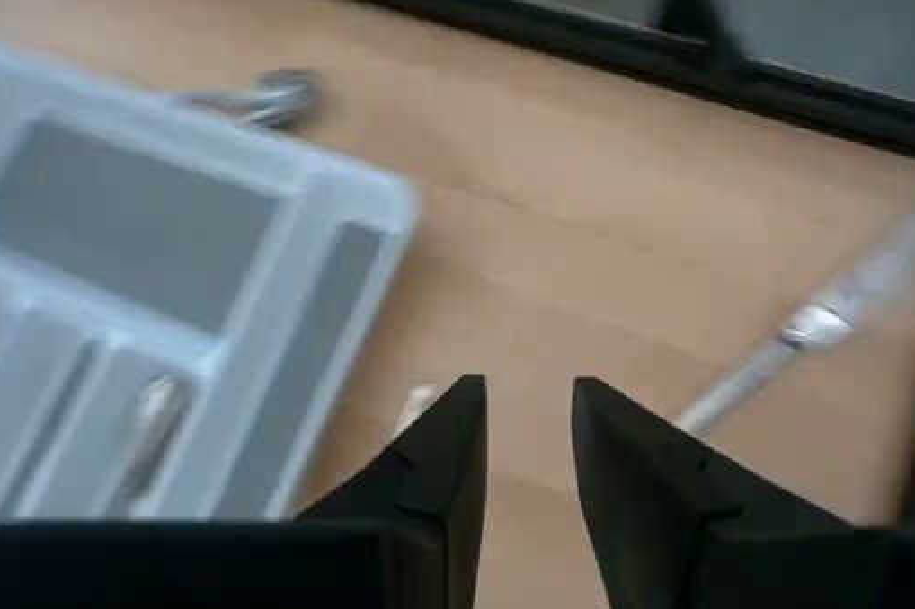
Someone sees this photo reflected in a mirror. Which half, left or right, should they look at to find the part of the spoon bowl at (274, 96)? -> right
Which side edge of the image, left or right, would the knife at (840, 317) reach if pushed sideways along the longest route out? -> left
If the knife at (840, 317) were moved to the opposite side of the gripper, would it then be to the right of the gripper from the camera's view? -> no
